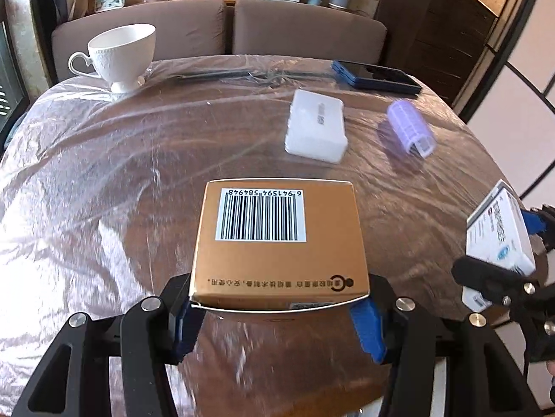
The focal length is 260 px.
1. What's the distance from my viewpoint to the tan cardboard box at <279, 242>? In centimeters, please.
7.6 cm
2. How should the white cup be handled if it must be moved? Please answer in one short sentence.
It should be grasped gently and kept upright, as it appears fragile.
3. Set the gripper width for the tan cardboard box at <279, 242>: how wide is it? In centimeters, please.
5.2 cm
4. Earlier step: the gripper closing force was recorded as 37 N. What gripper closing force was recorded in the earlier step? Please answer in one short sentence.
The recorded gripper closing force was 37 N.
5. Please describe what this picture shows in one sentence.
A black gripper holds a tan box with a barcode over a brown table covered in clear plastic, on which a white cup, a phone, a white object and a purple cylindrical object rest, while another gripper at the right holds a white box.
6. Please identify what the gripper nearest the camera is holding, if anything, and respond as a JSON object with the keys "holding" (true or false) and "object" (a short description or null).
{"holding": true, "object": "tan cardboard box with a barcode"}
